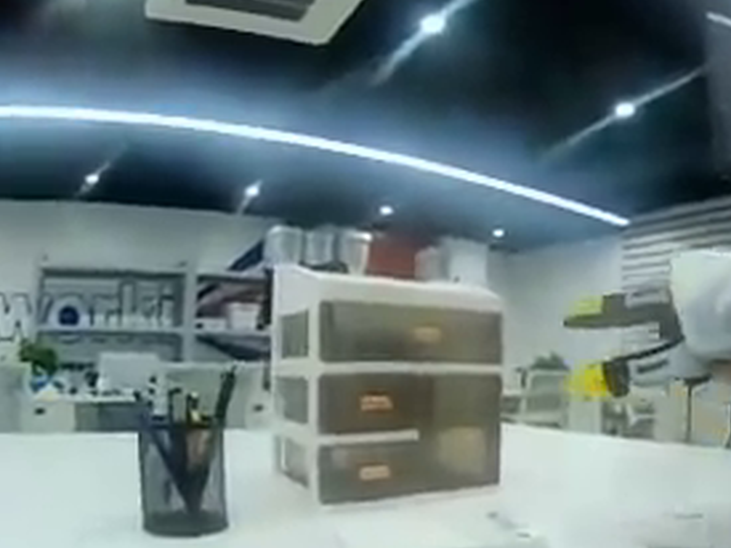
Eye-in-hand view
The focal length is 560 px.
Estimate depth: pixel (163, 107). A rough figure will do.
Around 3.7 metres

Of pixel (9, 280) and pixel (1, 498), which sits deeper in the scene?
Pixel (9, 280)

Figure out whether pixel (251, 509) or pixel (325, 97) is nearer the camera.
Pixel (251, 509)

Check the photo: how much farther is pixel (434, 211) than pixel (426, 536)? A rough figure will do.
Around 5.6 metres

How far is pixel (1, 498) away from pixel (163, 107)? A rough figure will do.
Around 3.7 metres

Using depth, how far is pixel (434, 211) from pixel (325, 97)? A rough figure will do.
Around 2.5 metres

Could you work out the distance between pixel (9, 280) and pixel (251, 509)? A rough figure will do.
Around 5.3 metres

